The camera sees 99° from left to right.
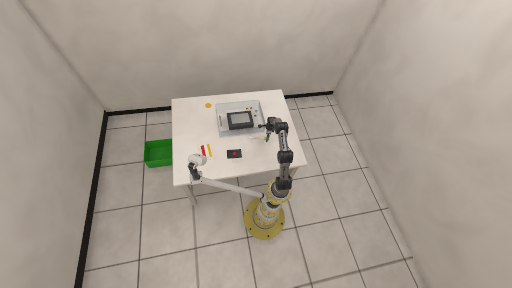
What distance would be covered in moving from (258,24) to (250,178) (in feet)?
5.20

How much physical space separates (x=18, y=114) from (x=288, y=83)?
8.366 feet

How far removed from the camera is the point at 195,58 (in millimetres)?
2297

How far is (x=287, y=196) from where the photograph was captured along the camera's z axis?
1.50 m

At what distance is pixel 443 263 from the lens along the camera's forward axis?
6.231ft

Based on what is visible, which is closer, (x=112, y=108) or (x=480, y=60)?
(x=480, y=60)

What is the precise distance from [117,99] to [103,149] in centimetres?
59.6

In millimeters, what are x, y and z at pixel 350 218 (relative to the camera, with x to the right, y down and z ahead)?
(1012, 798, 2352)

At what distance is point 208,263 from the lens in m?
2.02

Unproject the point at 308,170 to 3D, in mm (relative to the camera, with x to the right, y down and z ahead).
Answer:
(621, 313, 2597)

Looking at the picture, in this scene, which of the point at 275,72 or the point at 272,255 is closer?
the point at 272,255

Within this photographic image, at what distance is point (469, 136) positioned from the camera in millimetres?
1580

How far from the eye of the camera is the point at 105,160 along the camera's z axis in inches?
95.83

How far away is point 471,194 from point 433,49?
1145mm

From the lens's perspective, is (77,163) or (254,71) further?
(254,71)

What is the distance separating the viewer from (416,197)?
2.08 meters

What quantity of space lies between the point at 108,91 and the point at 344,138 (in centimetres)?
287.7

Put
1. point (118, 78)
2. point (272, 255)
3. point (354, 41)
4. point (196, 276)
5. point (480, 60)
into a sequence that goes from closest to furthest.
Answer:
point (480, 60) → point (196, 276) → point (272, 255) → point (118, 78) → point (354, 41)

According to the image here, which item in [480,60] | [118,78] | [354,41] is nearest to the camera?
[480,60]

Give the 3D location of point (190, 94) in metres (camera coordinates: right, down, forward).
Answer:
(-0.811, -0.613, 2.720)

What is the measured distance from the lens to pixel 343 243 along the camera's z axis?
87.27 inches

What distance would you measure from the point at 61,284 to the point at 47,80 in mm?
1588

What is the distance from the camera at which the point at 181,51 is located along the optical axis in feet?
7.20
